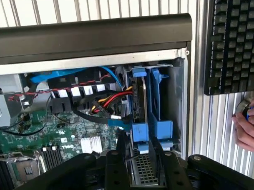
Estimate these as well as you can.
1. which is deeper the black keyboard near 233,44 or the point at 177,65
the black keyboard near 233,44
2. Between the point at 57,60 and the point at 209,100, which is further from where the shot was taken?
the point at 209,100
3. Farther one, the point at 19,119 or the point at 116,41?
the point at 19,119
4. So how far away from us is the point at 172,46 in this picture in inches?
~7.2 inches
